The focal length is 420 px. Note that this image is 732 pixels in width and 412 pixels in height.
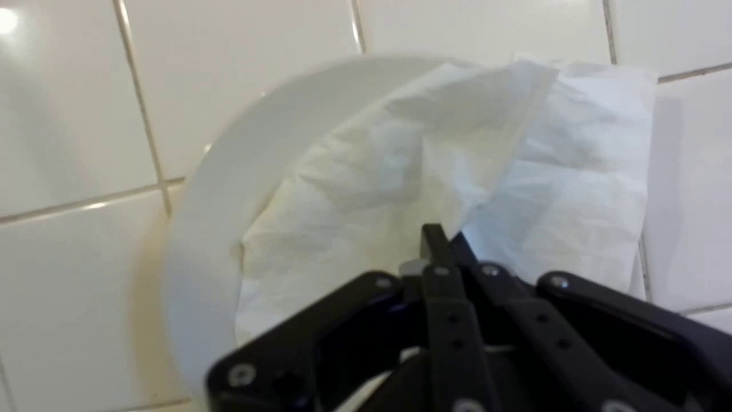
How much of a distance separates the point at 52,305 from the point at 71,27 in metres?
0.141

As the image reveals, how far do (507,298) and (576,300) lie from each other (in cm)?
2.0

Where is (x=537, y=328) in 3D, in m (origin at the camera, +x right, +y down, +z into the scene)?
(0.038, 0.027, 0.094)

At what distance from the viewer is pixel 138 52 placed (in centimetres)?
20.3

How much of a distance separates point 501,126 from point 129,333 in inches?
8.25

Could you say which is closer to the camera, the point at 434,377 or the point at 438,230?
the point at 434,377

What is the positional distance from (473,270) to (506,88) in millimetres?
76

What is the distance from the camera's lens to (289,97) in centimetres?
19.6

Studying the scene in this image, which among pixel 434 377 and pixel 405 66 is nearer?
pixel 434 377

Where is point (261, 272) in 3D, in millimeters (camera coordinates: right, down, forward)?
(-51, 31, 201)

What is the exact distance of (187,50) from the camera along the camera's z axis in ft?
0.661

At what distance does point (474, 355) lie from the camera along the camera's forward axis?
0.085 m

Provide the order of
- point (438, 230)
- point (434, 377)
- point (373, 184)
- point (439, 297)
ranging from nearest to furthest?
point (434, 377) < point (439, 297) < point (438, 230) < point (373, 184)

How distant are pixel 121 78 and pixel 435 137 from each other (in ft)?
0.508

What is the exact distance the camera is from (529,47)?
0.633 ft

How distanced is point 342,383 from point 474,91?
0.116 m

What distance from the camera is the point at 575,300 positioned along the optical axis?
0.113m

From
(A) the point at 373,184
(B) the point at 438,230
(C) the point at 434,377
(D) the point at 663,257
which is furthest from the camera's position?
(D) the point at 663,257

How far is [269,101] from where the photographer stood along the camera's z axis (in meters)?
0.197

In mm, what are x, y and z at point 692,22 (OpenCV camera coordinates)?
(146, -83, 189)

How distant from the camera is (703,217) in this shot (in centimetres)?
19.8

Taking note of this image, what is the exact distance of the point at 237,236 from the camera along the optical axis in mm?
204

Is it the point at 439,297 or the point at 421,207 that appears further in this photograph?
the point at 421,207
